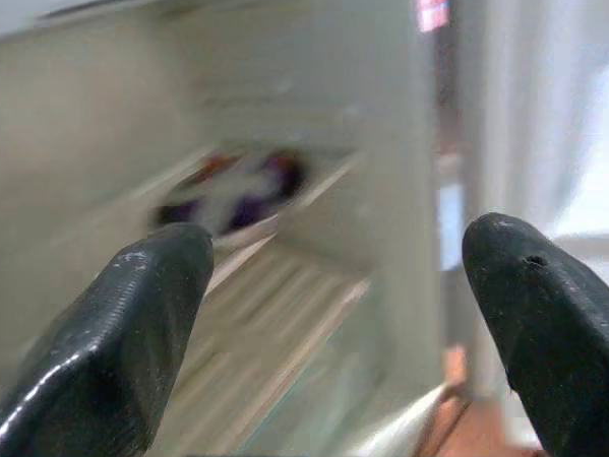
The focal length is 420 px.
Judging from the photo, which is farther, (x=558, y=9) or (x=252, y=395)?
(x=252, y=395)

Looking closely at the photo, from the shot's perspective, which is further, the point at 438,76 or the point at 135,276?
the point at 438,76

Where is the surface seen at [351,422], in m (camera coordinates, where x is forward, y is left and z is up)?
(0.638, -0.072, -0.300)

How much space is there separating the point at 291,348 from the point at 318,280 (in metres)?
0.112

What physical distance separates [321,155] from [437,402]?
0.443 meters

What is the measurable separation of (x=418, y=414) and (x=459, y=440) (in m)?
0.080

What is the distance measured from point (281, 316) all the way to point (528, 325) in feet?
1.521

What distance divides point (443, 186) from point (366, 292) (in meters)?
0.198

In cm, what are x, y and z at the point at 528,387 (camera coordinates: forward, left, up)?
(7.6, -4.1, -2.9)

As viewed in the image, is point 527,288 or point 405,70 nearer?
point 527,288

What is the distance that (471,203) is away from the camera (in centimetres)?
41.9

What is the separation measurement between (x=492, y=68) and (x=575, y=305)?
1.030ft

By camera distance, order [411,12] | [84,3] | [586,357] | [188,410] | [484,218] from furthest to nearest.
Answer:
[188,410] > [411,12] > [84,3] > [484,218] > [586,357]

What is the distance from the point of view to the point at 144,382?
6.9 centimetres

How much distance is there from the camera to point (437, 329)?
568 millimetres

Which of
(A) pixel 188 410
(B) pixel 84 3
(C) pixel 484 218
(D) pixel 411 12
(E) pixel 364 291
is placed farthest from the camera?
(E) pixel 364 291

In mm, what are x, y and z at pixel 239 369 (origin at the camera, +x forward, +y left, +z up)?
(467, 73, -158)

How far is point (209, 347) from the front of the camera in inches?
19.50

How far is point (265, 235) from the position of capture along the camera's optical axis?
346 mm

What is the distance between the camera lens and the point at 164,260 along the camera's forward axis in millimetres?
76

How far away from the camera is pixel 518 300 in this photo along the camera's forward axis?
76mm

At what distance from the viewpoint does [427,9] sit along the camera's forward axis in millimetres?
334

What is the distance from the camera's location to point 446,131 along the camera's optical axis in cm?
39.1
